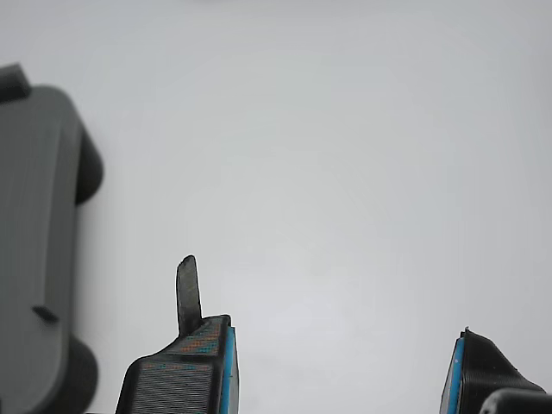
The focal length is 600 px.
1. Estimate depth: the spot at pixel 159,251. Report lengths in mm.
Depth: 303 millimetres.
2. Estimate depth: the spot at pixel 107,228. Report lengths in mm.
Depth: 309 millimetres.
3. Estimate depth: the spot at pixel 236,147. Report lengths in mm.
Depth: 328 millimetres.
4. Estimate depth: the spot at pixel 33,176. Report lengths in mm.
Depth: 265 millimetres.
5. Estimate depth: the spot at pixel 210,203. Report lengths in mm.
Depth: 313 millimetres.
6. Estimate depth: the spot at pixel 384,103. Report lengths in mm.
Depth: 338 millimetres.
